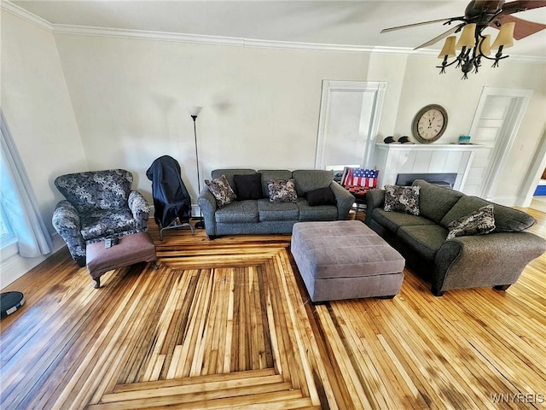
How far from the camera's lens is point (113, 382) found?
1.37m

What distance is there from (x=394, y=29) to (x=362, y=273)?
6.73ft

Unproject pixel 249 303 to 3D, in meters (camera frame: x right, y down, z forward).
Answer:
(-0.22, 0.91, 1.98)

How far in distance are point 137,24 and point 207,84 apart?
3.30 ft

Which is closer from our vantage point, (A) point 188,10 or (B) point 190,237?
(A) point 188,10

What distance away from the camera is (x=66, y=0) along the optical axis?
84.6 inches

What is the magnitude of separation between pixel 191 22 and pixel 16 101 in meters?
2.10

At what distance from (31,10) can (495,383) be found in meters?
5.35

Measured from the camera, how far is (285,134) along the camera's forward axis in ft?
12.0

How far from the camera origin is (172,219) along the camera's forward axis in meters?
2.99

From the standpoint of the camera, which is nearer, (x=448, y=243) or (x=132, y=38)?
(x=448, y=243)

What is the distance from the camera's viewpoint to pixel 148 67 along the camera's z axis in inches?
120

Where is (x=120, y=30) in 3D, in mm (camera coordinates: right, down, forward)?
(-2017, -2311, 2836)

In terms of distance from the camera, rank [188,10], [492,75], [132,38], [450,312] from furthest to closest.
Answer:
[492,75]
[132,38]
[188,10]
[450,312]

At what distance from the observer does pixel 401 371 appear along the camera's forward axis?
4.80ft

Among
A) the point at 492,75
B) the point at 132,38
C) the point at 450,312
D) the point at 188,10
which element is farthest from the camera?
the point at 492,75

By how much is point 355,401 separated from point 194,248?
7.36ft

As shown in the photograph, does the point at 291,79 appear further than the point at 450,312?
Yes

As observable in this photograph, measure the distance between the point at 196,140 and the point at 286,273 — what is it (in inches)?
98.2

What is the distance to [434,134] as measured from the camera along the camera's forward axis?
3.97 metres

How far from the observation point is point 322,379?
4.61 feet

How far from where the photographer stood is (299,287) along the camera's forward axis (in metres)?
2.19

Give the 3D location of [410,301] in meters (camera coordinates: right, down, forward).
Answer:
(1.32, 0.93, 2.05)
